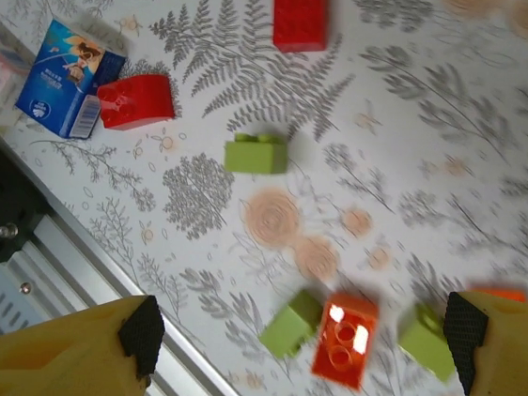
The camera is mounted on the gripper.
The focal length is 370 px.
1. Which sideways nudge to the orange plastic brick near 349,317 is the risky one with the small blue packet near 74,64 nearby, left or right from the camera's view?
left
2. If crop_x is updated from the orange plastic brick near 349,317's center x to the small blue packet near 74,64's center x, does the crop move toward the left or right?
left
